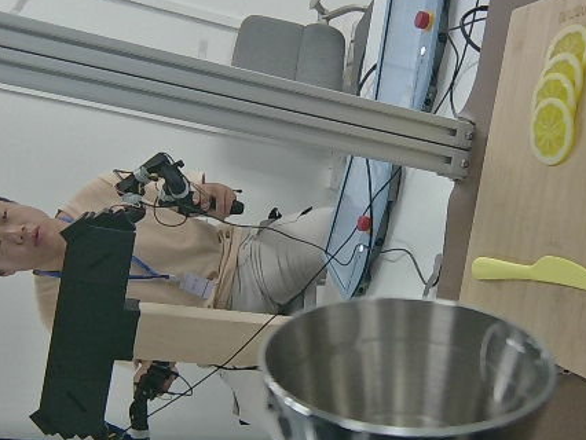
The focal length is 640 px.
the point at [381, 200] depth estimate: 114.6 cm.
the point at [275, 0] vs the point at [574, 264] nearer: The point at [574, 264].
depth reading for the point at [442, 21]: 104.5 cm.
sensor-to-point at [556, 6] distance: 58.3 cm.
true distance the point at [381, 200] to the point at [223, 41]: 166.8 cm.
